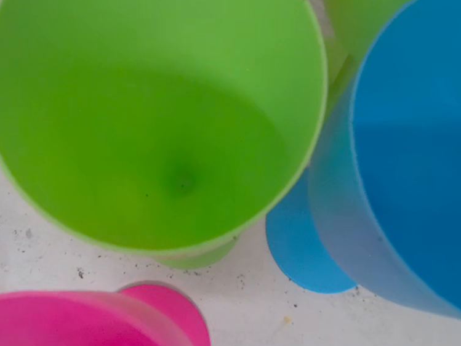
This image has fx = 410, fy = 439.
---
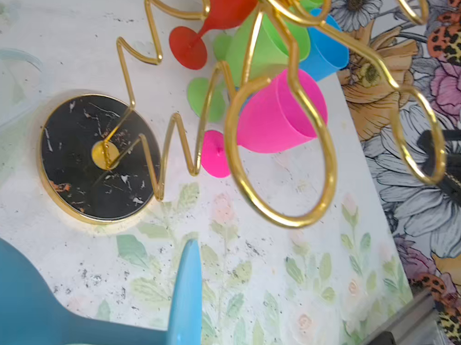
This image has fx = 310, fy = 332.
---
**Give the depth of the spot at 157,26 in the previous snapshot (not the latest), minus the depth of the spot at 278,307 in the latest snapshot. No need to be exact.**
-358 mm

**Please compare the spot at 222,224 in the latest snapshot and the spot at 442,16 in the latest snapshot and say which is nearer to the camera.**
the spot at 222,224 in the latest snapshot

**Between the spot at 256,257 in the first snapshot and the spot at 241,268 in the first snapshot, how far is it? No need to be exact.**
11 mm

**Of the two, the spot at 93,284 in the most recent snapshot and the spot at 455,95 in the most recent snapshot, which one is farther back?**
the spot at 455,95 in the most recent snapshot

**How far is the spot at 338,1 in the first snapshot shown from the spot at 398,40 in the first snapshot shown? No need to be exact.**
56 mm

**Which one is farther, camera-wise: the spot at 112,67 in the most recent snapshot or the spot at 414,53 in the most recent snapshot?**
the spot at 414,53 in the most recent snapshot

